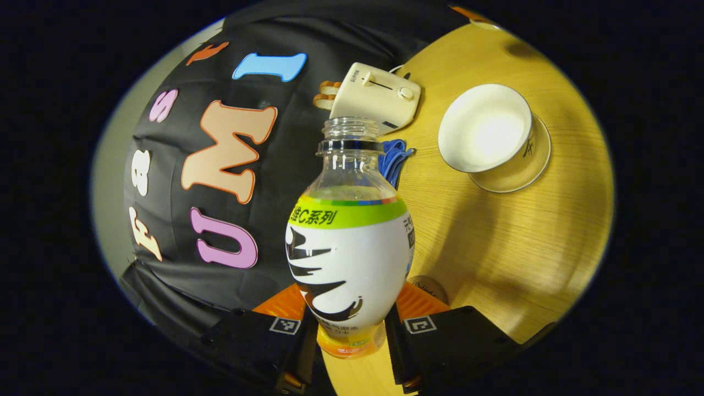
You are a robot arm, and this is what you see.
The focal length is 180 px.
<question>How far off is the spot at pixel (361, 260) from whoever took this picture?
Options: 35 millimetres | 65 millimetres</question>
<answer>65 millimetres</answer>
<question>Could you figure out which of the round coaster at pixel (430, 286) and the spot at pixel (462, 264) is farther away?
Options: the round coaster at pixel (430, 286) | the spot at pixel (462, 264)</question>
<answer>the round coaster at pixel (430, 286)</answer>
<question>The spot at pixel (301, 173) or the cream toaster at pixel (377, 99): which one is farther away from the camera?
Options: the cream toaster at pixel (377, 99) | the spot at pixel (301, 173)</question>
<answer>the spot at pixel (301, 173)</answer>
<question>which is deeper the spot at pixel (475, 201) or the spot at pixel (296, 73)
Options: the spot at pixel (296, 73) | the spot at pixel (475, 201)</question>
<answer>the spot at pixel (296, 73)</answer>
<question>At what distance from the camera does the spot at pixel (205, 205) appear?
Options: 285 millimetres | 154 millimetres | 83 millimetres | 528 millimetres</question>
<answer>528 millimetres</answer>
